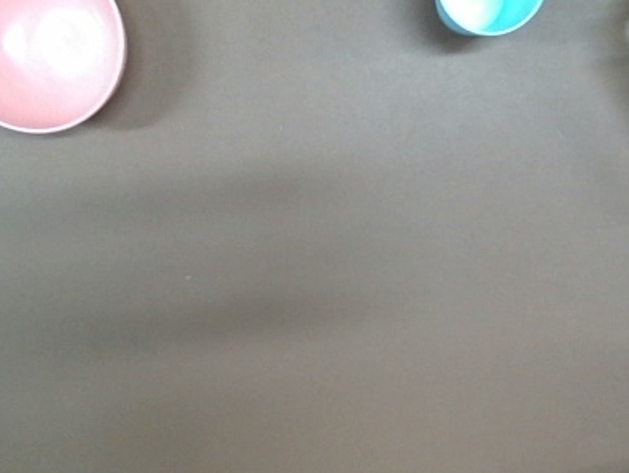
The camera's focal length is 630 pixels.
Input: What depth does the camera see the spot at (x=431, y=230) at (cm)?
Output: 54.2 cm
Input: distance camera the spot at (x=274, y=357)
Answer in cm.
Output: 57.2 cm
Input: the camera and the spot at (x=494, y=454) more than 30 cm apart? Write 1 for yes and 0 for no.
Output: 1
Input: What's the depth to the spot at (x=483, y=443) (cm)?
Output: 57.5 cm
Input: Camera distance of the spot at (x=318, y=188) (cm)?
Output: 54.2 cm
